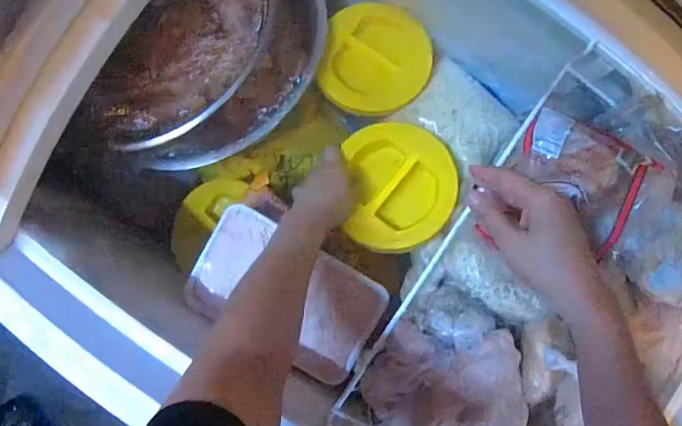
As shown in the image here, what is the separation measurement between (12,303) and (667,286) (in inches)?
26.65

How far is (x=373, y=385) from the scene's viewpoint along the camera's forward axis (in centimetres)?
45.8

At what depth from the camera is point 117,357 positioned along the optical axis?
15.40 inches

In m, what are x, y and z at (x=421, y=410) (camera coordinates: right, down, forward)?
(0.080, 0.200, 0.441)

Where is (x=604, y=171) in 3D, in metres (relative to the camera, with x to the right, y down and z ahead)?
(0.263, -0.050, 0.421)

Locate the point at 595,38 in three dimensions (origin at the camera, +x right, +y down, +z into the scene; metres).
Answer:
(0.264, -0.201, 0.428)

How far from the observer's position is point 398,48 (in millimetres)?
633

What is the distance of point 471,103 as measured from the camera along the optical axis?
0.629 metres

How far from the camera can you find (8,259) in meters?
0.398

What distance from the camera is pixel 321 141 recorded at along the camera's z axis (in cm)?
72.9

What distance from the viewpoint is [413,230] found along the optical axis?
0.565m

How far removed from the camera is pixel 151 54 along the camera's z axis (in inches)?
22.25

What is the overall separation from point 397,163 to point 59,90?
40.3 cm

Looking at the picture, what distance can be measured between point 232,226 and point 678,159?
0.519m

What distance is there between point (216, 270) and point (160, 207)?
204 mm

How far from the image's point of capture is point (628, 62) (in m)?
0.418
